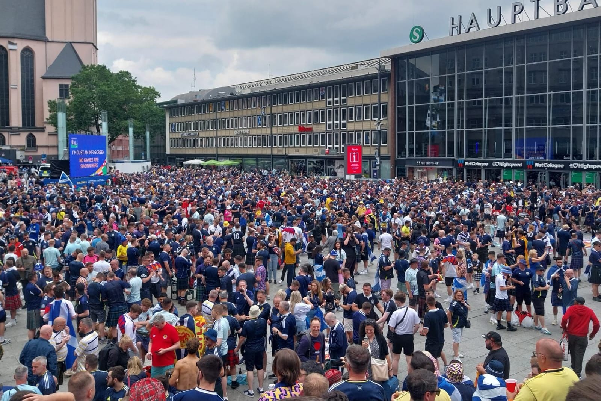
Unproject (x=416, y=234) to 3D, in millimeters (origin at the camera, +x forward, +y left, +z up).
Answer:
(16812, -3712, -1098)

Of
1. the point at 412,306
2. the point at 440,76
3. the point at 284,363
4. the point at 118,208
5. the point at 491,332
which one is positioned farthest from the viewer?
the point at 440,76

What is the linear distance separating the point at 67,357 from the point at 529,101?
4248 centimetres

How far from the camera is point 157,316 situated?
7750 mm

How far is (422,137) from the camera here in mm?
50906

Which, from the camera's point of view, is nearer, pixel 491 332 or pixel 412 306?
pixel 491 332

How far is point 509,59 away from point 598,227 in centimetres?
2725

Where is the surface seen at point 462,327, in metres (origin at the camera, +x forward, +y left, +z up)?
(9.56, -2.96, -2.33)

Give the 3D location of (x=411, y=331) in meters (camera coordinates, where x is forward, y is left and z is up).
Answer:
(8.56, -1.82, -2.15)

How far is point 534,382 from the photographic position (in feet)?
15.2

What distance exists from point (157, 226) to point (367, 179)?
28791mm

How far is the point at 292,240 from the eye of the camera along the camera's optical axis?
14.4 metres

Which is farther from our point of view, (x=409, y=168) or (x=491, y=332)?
(x=409, y=168)

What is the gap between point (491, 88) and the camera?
45.3 m

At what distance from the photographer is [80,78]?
70812 mm

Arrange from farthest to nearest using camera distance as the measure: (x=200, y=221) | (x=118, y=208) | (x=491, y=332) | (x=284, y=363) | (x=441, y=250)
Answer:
1. (x=118, y=208)
2. (x=200, y=221)
3. (x=441, y=250)
4. (x=491, y=332)
5. (x=284, y=363)

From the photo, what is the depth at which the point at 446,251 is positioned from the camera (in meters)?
14.2

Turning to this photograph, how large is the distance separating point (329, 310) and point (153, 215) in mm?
9982

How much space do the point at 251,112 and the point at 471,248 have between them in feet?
204

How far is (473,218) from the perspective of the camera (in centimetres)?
2077

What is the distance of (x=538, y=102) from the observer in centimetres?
4222

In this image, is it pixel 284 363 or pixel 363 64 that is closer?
pixel 284 363

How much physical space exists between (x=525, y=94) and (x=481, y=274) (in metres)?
33.2
